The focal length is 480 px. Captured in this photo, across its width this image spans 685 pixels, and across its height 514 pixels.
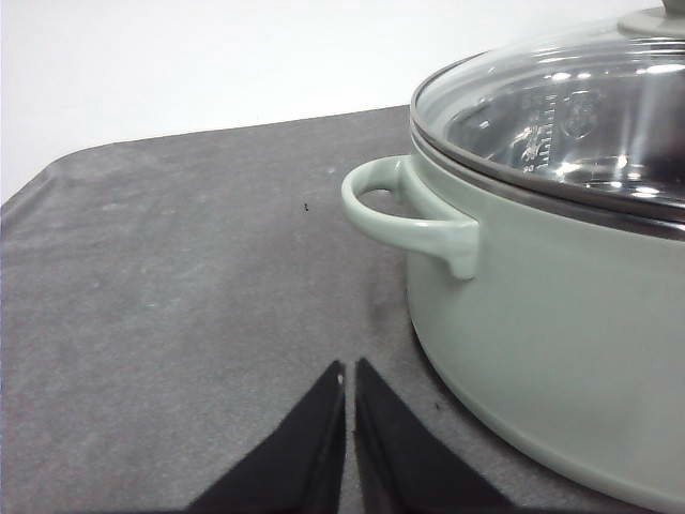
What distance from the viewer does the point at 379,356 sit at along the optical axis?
0.978 feet

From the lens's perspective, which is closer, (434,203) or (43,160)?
(434,203)

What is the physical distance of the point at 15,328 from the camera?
36.1 cm

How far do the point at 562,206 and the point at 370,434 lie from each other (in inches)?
3.69

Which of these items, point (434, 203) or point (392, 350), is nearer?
point (434, 203)

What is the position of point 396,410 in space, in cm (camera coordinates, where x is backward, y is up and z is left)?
(-9.9, -3.1, -0.8)

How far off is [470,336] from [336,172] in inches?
14.65

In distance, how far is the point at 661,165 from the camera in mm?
322

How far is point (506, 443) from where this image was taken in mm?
238

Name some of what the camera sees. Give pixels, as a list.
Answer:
- side handle (412, 214)

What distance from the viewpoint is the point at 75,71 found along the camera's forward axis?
666 millimetres

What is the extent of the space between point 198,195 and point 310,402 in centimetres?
46.9

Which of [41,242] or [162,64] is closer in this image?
[41,242]

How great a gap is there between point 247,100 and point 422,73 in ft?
0.834

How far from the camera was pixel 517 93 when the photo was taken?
295mm

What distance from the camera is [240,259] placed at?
410mm

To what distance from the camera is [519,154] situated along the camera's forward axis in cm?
31.1

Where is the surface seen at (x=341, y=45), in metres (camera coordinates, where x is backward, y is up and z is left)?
(-0.674, 0.291, 0.020)
